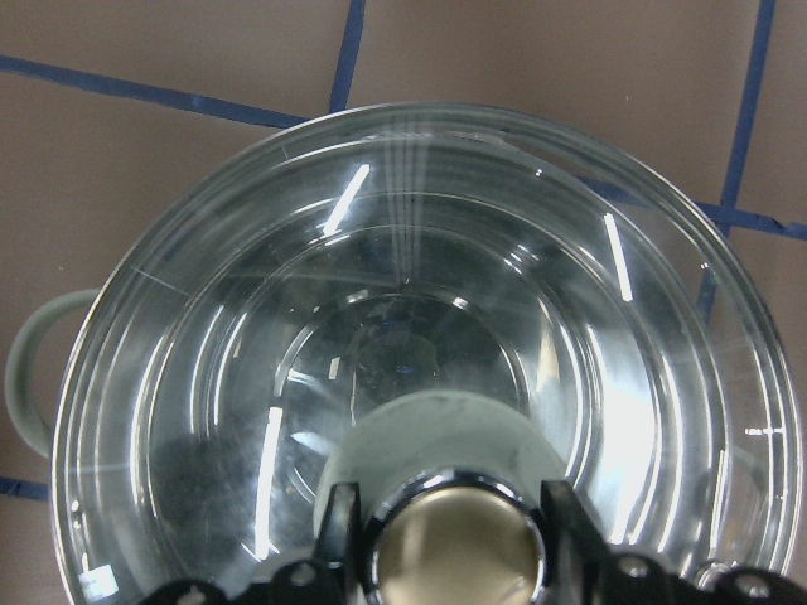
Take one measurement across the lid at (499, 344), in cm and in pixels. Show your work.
Actual span ≈ 23.0 cm
Endpoints: (70, 361), (775, 334)
Span in pixels = sqrt((775 - 70)^2 + (361 - 334)^2) = 706 px
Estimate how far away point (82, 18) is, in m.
0.33
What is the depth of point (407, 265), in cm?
27.2
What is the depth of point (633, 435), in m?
0.25
